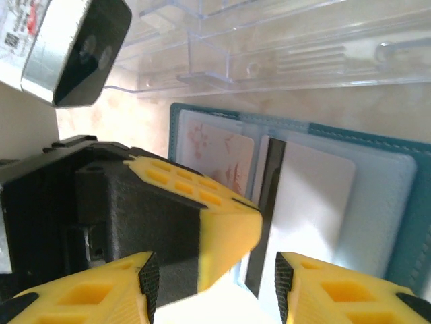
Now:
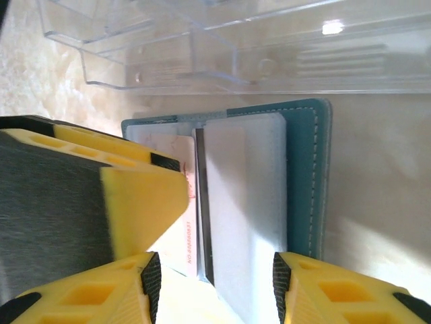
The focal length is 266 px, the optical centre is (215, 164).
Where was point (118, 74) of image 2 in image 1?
[131, 80]
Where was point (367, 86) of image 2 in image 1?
[331, 82]
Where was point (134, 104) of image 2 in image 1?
[144, 102]
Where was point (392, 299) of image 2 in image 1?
on the gripper
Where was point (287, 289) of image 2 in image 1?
on the gripper
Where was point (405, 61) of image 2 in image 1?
[358, 60]
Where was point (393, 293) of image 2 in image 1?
on the gripper
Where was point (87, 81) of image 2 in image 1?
[104, 87]
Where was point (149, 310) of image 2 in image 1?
on the gripper
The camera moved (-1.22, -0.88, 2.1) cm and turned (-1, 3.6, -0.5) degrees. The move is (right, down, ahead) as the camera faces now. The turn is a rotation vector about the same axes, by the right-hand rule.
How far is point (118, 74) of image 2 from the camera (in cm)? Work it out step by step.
Match in image 1: (131, 80)
Lens distortion: small
With the camera's turn undone = (131, 80) rotated by (1, -3.6, 0.5) degrees = (112, 72)
Shift in x = 112 - 118 = -6 px, too small to triangulate
Depth ~ 20.1 cm
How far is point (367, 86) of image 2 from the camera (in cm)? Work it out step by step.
Match in image 1: (331, 82)
Lens distortion: small
With the camera's turn undone = (331, 82) rotated by (1, -3.6, 0.5) degrees = (313, 80)
Shift in x = 313 - 367 = -54 px
Pixels from centre = 313 - 215 = 98 px
Depth = (focal length * move right - pixels from centre * move ahead) / shift = (266 * (-1.22) - 98 * 2.1) / (-54) = (-324.52 - 205.8) / (-54) = -530.32 / (-54) = 9.8 cm
